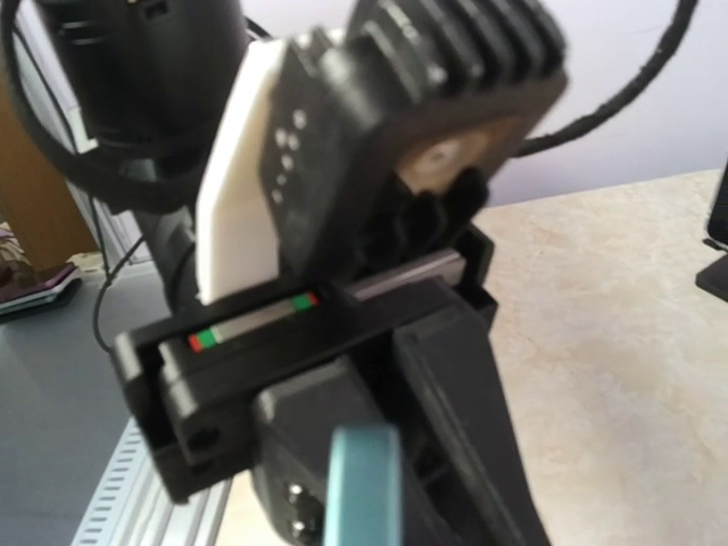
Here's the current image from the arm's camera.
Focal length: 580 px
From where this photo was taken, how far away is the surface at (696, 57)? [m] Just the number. 0.617
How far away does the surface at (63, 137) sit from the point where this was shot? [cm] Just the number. 73.1
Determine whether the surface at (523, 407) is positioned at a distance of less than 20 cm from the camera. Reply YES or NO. NO.
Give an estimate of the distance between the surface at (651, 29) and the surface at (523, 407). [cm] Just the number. 47.8
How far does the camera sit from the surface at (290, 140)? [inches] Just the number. 2.8
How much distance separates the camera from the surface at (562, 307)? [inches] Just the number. 20.5
